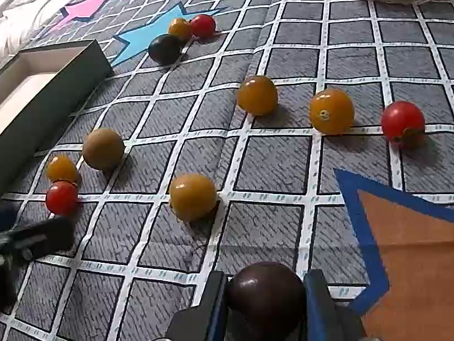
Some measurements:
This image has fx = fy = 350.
### What's the grasp width for the dark brown fruit near 267,294? Answer in centimeters.
2.8 cm

### What depth does the camera see the dark brown fruit near 267,294 at? Answer in centimeters.
11.0 cm

